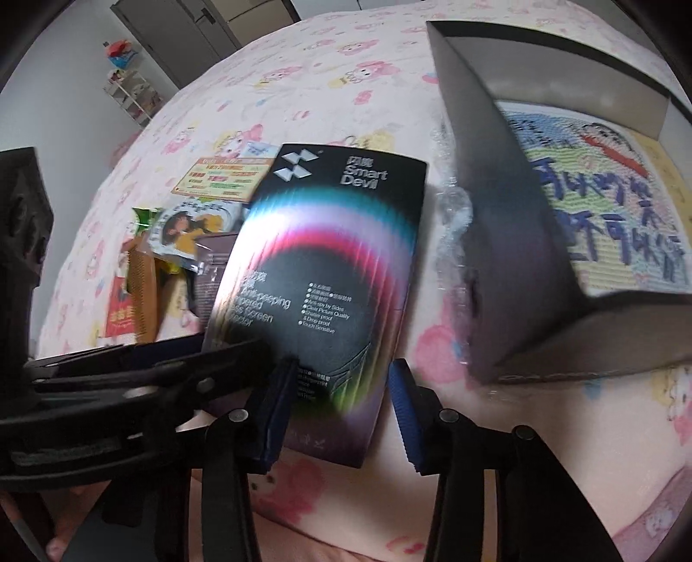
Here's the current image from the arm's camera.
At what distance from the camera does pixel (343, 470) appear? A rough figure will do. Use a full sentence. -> The depth of pixel (343, 470) is 13 centimetres.
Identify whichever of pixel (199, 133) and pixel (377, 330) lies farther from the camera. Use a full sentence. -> Seen from the camera, of pixel (199, 133) and pixel (377, 330) the further one is pixel (199, 133).
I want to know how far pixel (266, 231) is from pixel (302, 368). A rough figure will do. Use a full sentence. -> A string stretched from pixel (266, 231) to pixel (302, 368) would measure 8 centimetres.
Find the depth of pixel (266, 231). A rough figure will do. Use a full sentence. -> Pixel (266, 231) has a depth from the camera of 14 centimetres.
